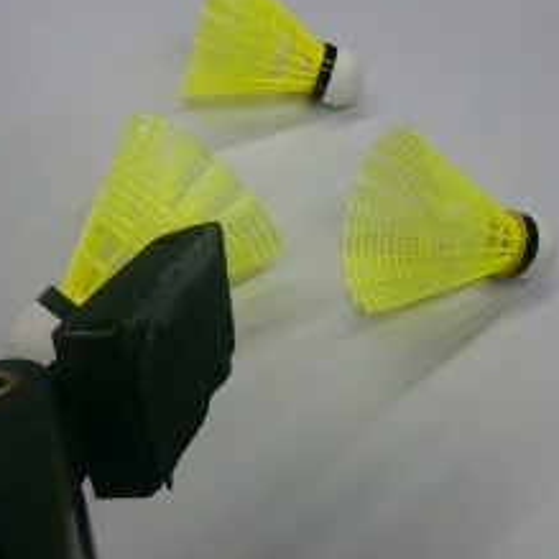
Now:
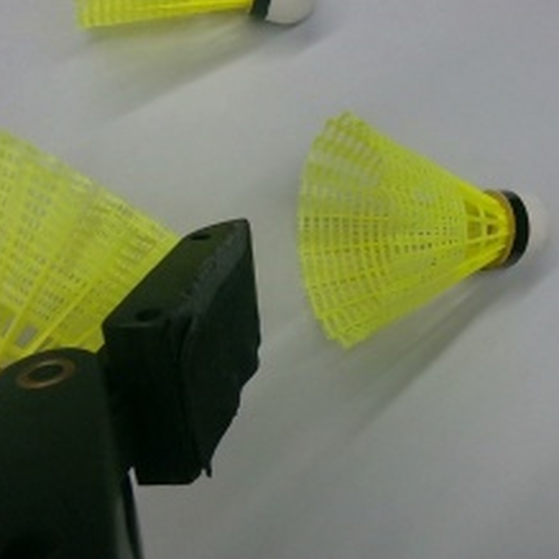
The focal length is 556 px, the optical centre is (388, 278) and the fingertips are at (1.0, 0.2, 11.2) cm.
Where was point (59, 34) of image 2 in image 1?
[163, 102]
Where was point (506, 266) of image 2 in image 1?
[518, 280]
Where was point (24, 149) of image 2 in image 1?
[156, 118]
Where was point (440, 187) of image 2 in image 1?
[470, 200]
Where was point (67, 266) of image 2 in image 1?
[174, 202]
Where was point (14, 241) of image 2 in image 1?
[136, 181]
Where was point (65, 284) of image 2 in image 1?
[169, 217]
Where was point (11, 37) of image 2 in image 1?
[126, 101]
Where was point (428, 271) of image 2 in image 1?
[448, 267]
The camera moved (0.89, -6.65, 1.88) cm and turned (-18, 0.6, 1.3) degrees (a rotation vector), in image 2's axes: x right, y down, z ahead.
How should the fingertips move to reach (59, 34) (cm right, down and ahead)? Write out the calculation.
Match in image 1: (163, 102)
Lens distortion: small
Corrected for the turn = (163, 102) rotated by (18, -0.6, -1.3) degrees = (110, -114)
Parallax in y = -114 - 34 = -148 px
Pixels from centre = -114 - 278 = -392 px
Depth = (focal length · move down - pixels from centre · move ahead) / parallax = (556 · (-6.65) - (-392) · 1.88) / (-148) = (-3697.4 - (-736.96)) / (-148) = -2960.44 / (-148) = 20.0 cm
Right of the camera = (x - centre x) · depth / focal length = (59 - 388) · 20.0 / 556 = -11.8 cm
Down from the camera = (y - centre y) · depth / focal length = (34 - 278) · 20.0 / 556 = -8.8 cm
Offset = (right, down, depth) - fingertips = (-11.8, -8.8, 20.0) - (1.0, 0.2, 11.2) = (-12.8, -9.0, 8.8) cm
If I closed now, would that point be between the fingertips? no
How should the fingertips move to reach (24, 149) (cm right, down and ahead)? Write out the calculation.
Match in image 1: (156, 118)
Lens distortion: small
Corrected for the turn = (156, 118) rotated by (18, -0.6, -1.3) degrees = (105, -92)
Parallax in y = -92 - 149 = -241 px
Pixels from centre = -92 - 278 = -370 px
Depth = (focal length · move down - pixels from centre · move ahead) / parallax = (556 · (-6.65) - (-370) · 1.88) / (-241) = (-3697.4 - (-695.6)) / (-241) = -3001.8 / (-241) = 12.5 cm
Right of the camera = (x - centre x) · depth / focal length = (24 - 388) · 12.5 / 556 = -8.2 cm
Down from the camera = (y - centre y) · depth / focal length = (149 - 278) · 12.5 / 556 = -2.9 cm
Offset = (right, down, depth) - fingertips = (-8.2, -2.9, 12.5) - (1.0, 0.2, 11.2) = (-9.2, -3.1, 1.3) cm
If I closed now, would that point be between the fingertips? no
